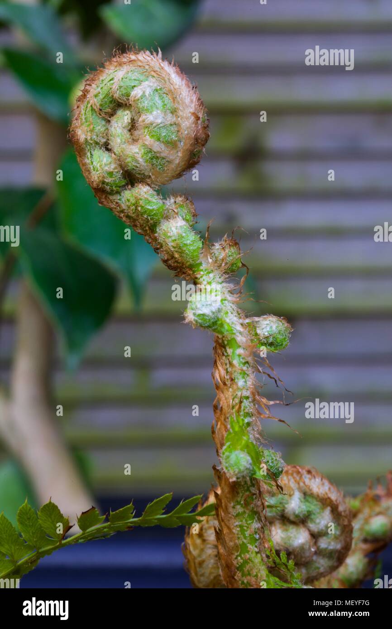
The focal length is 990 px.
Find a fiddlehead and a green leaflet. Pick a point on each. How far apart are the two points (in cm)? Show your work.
Fiddlehead: pixel (123, 177), depth ≈ 20.1 cm
Green leaflet: pixel (31, 526), depth ≈ 22.4 cm
Difference across the image ≈ 7.9 cm
Depth difference = 22.4 - 20.1 = 2.3 cm
Total distance = √(difference across the image² + depth difference²) = √(7.9² + 2.3²) = 8.2 cm
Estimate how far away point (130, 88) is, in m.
0.202
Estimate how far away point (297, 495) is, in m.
0.226
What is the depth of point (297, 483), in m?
0.227
